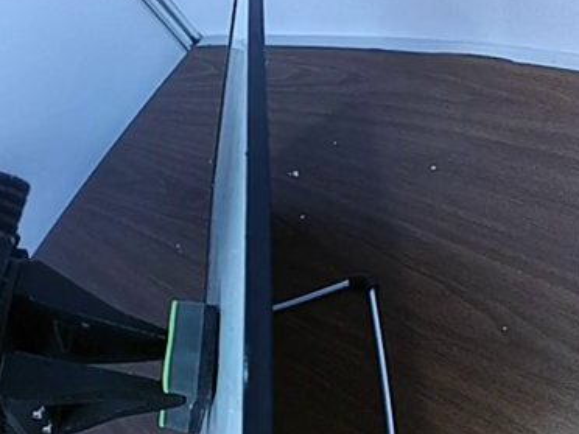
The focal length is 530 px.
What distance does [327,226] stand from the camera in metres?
0.46

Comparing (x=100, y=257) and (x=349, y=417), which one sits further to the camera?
(x=100, y=257)

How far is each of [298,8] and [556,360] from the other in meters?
0.50

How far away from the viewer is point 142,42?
0.81 metres

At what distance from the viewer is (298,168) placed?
1.699ft

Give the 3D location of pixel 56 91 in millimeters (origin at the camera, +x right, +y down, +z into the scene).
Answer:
(-346, -192, 724)

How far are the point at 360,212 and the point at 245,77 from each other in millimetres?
285

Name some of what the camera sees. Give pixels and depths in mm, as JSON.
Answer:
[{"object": "table", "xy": [519, 207], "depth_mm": 373}]

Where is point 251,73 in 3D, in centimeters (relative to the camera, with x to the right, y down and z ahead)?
(-1.2, -4.6, 16.4)

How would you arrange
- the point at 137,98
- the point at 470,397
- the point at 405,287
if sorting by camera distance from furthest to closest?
the point at 137,98 > the point at 405,287 > the point at 470,397

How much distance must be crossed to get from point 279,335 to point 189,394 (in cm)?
21.8

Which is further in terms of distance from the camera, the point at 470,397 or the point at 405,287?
the point at 405,287

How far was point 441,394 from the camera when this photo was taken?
0.32m

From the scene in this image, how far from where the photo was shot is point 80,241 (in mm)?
653

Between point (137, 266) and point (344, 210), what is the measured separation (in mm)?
244

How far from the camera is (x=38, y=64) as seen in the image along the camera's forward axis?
0.69 metres

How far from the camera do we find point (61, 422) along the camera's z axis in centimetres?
21.2

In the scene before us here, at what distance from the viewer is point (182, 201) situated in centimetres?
58.6
